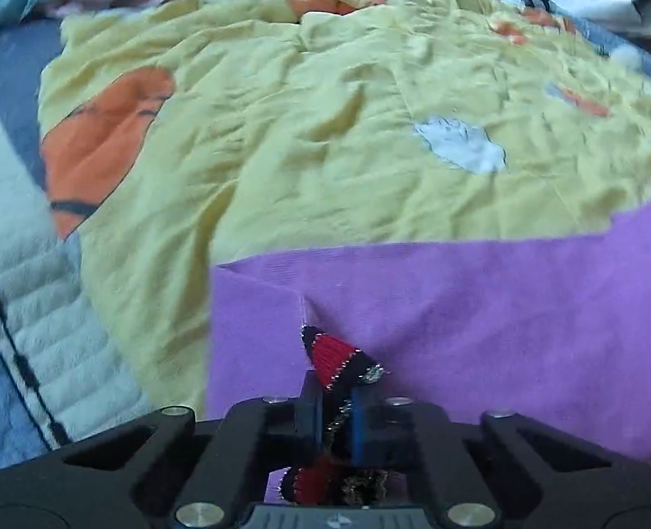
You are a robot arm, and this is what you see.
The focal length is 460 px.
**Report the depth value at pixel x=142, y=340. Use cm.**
19.1 cm.

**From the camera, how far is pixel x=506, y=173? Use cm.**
29.6 cm.

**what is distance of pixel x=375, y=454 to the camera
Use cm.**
9.4 cm.

